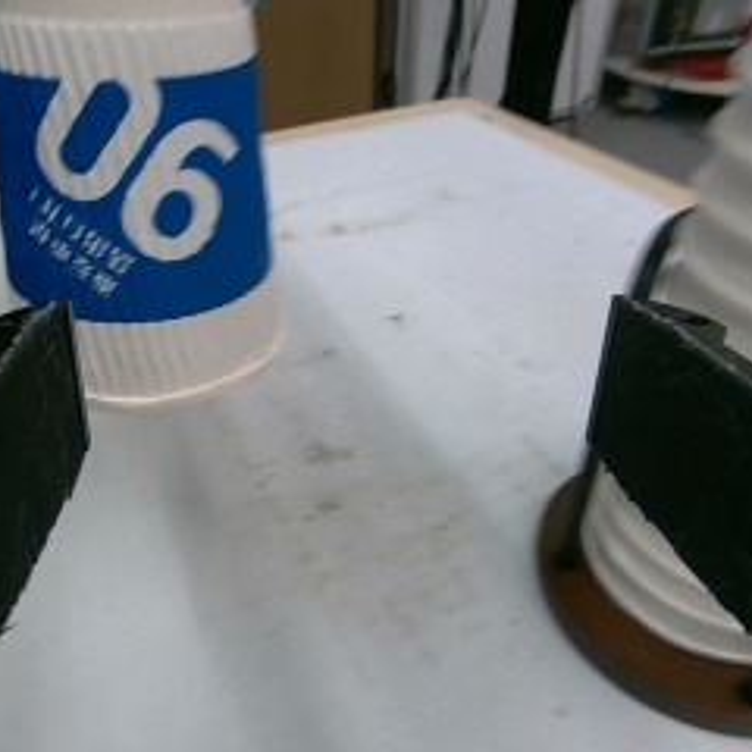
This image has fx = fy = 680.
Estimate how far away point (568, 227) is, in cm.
47.2
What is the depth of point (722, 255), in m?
0.158
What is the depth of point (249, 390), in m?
0.345
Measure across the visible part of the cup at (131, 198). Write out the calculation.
Physical size ~ 5.8 cm
Endpoints: (1, 210), (260, 187)
Apparent size = sqrt((260 - 1)**2 + (210 - 187)**2) = 260 px
